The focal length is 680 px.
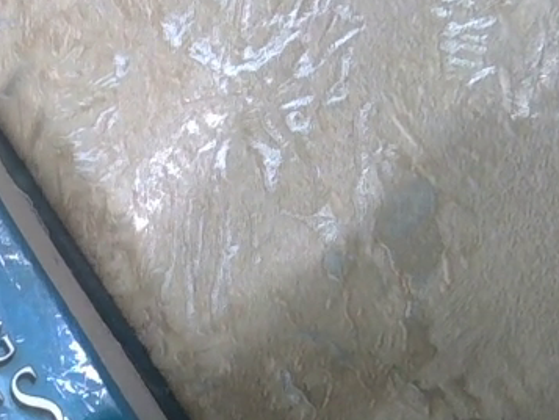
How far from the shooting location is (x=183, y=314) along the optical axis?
14.9 cm

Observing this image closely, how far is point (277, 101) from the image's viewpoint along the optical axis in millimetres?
128

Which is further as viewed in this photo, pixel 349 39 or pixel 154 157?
pixel 154 157

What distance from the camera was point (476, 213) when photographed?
0.387 ft

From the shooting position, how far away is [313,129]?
127mm

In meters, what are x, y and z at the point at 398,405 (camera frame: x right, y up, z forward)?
(0.022, -0.037, 0.132)

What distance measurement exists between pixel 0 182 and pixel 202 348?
0.059 metres

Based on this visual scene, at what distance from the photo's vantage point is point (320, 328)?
13.5cm

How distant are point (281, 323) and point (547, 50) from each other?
0.216 feet

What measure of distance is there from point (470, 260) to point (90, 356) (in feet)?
0.251

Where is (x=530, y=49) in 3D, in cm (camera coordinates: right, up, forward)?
(3.5, 2.3, 11.0)

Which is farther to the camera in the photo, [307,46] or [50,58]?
[50,58]

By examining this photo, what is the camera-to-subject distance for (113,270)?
0.513 feet

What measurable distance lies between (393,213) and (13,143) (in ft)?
0.310

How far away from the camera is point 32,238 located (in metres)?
0.142

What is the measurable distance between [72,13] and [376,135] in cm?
7.1

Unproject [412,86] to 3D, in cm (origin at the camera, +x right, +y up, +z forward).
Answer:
(2.1, 2.0, 11.8)

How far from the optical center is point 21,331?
0.141 metres

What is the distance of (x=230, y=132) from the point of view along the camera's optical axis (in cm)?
13.4

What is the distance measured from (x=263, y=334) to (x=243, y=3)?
64mm

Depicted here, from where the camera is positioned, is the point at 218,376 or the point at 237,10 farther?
the point at 218,376
